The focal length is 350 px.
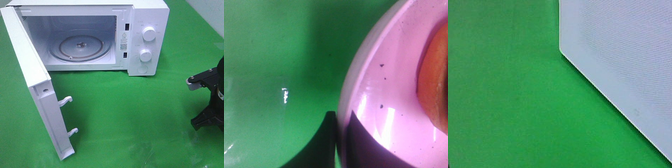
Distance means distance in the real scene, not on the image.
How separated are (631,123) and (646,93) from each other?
0.276 ft

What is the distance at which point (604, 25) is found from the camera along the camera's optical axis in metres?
0.419

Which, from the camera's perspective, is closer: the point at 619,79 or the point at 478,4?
the point at 619,79

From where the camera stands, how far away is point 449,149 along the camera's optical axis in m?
0.448

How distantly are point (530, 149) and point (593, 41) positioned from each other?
161 mm

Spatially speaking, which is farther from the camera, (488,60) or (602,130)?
(488,60)

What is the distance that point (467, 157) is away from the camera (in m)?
0.440

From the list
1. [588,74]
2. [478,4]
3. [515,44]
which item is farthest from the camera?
[478,4]

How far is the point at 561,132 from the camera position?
461mm

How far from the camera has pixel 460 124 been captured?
475mm

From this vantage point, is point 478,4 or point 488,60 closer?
point 488,60

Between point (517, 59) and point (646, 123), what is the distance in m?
0.238

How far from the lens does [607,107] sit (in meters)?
0.489

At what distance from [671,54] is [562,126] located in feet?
0.625

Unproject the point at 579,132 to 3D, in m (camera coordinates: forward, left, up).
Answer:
(0.460, -0.026, -0.064)

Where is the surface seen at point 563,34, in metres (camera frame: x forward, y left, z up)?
(0.523, -0.005, 0.073)

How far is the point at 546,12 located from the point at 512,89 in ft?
0.648

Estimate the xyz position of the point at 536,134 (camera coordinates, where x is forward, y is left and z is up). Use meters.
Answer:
(0.460, 0.031, -0.066)

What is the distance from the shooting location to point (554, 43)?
58.7 centimetres

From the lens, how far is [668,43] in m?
0.332

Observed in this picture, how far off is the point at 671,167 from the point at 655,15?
0.642 ft

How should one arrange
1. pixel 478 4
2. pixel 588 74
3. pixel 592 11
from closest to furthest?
pixel 592 11
pixel 588 74
pixel 478 4

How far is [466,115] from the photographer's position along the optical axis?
1.594ft
